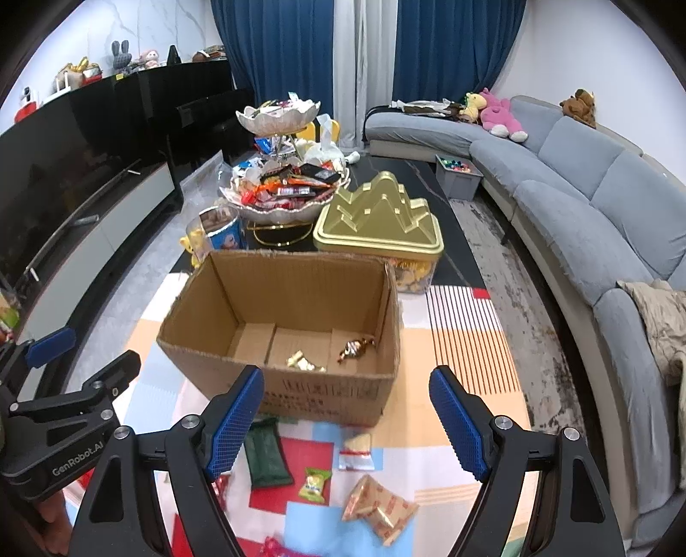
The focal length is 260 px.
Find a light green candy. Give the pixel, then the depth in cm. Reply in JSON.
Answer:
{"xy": [315, 484], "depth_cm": 24.9}

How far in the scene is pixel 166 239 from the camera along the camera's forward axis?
1.339 metres

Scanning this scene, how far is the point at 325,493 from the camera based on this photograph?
0.826ft

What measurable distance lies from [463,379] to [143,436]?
0.390 m

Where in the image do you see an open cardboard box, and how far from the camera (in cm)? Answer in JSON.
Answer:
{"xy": [325, 390], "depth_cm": 22.2}

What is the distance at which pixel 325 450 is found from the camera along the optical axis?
0.291 metres

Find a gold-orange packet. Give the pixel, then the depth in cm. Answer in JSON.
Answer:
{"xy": [380, 510], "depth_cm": 20.7}

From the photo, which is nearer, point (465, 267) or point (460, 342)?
point (460, 342)

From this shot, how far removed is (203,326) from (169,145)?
1704 millimetres

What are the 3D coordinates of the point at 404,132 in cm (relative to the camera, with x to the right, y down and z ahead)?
(39.5, -112.7, 154.6)

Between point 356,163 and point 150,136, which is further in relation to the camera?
point 150,136

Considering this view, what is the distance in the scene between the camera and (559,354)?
0.796 meters

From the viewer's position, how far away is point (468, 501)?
0.763 feet

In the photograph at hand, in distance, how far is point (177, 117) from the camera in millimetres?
1084

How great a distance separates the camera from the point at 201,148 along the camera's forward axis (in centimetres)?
161.8

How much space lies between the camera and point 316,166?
585 millimetres

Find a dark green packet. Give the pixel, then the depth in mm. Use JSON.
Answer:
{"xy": [266, 454], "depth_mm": 276}

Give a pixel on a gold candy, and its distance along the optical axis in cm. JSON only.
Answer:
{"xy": [305, 362], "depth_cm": 35.9}

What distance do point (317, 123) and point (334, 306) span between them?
1.182m

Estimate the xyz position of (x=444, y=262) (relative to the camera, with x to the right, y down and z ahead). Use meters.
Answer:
(0.209, -0.071, 0.535)

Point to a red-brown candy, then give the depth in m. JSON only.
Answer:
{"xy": [355, 348], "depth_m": 0.363}

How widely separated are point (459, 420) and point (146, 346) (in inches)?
20.15

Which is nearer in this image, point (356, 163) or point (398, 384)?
point (398, 384)
